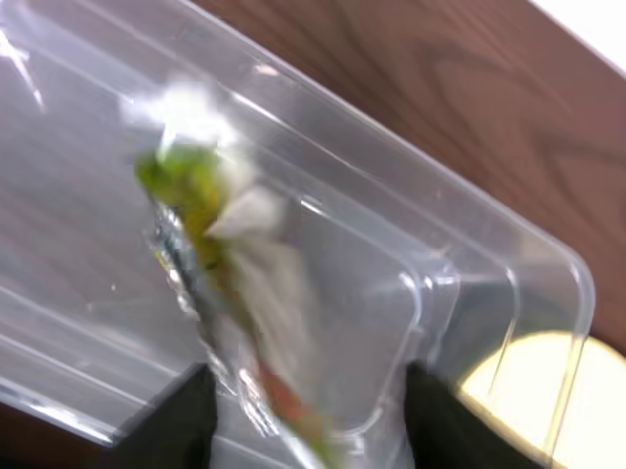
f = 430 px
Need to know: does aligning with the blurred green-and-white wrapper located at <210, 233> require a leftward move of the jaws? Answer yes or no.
yes
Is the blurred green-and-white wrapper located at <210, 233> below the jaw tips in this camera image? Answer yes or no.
no
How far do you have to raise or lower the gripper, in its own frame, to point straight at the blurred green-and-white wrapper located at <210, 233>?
1.1 inches down
